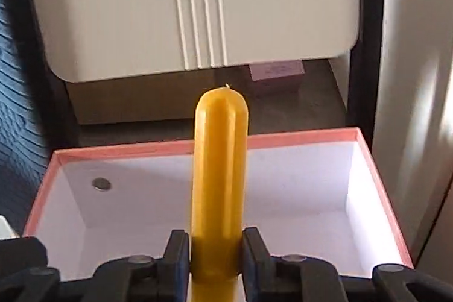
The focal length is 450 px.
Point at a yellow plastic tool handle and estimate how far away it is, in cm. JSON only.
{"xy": [216, 219], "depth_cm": 12.0}
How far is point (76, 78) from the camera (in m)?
0.413
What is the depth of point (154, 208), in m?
0.473
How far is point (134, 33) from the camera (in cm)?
39.3
